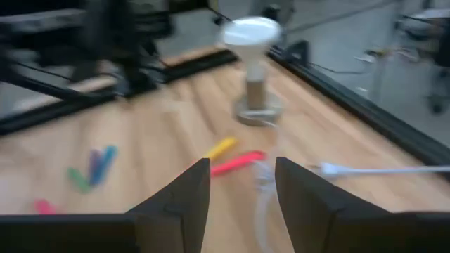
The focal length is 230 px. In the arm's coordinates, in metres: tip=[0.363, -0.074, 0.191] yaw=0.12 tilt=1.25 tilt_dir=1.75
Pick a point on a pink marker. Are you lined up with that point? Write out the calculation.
Pink marker: at (44, 207)
Where the gripper would land if lowered straight down: below the picture
Offset right in the picture ~ -0.330 m
Offset up in the picture ~ 0.124 m
Picture right, in the arm's axes = (cos(yaw), sin(yaw)) = (cos(0.12), sin(0.12)) = (0.993, 0.120)
Picture up, in the arm's axes = (-sin(yaw), cos(yaw)) = (-0.120, 0.993)
Move = offset right * picture right + offset up * picture up = -0.330 * (0.993, 0.120) + 0.124 * (-0.120, 0.993) = (-0.343, 0.084) m
New position = tip + move = (0.363, -0.074) + (-0.343, 0.084) = (0.020, 0.010) m
Distance to move = sqrt((-0.343)**2 + 0.084**2) = 0.353 m
Lined up (within 0.02 m)? 0.353 >= 0.02, so no
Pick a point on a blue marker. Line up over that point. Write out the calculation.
Blue marker: at (99, 174)
Where the gripper would land if lowered straight down: below the picture
Offset right in the picture ~ -0.267 m
Offset up in the picture ~ 0.187 m
Picture right, in the arm's axes = (cos(yaw), sin(yaw)) = (cos(0.12), sin(0.12)) = (0.993, 0.120)
Picture up, in the arm's axes = (-sin(yaw), cos(yaw)) = (-0.120, 0.993)
Move = offset right * picture right + offset up * picture up = -0.267 * (0.993, 0.120) + 0.187 * (-0.120, 0.993) = (-0.288, 0.154) m
New position = tip + move = (0.363, -0.074) + (-0.288, 0.154) = (0.075, 0.080) m
Distance to move = sqrt((-0.288)**2 + 0.154**2) = 0.327 m
Lined up already (within 0.02 m)? 0.327 >= 0.02, so no
